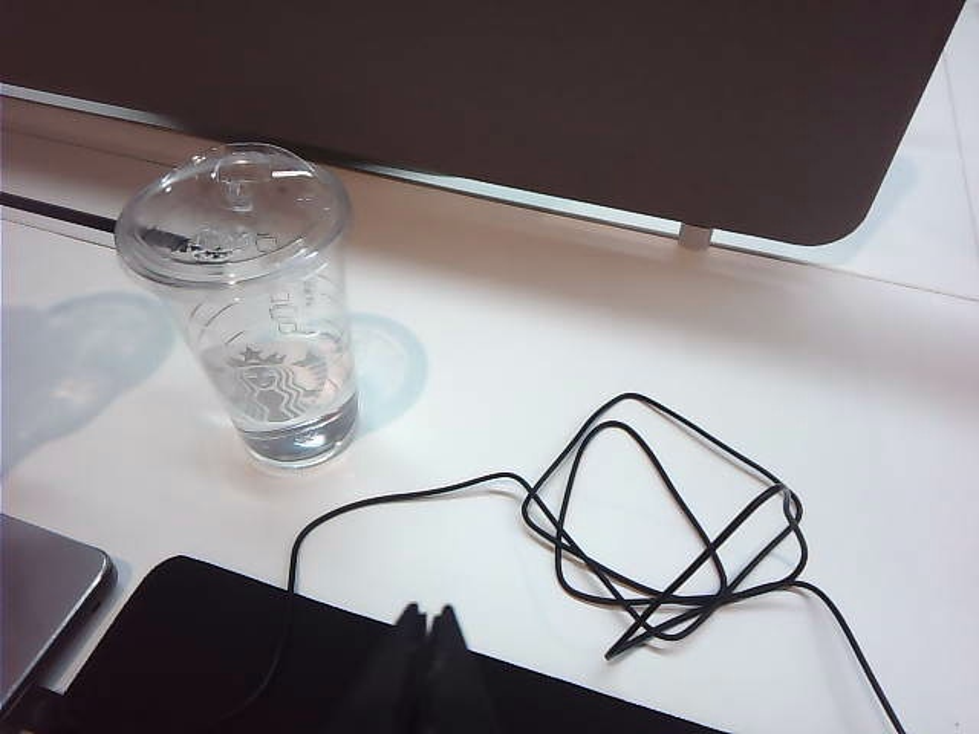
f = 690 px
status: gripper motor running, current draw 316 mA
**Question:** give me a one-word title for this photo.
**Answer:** desk

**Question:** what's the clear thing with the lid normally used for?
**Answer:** it's normally used for holding a drink.

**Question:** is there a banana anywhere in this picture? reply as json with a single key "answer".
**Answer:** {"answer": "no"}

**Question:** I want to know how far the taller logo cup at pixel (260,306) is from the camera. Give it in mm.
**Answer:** About 287 millimetres.

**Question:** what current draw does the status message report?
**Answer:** the status message reports a current draw of 316 mA.

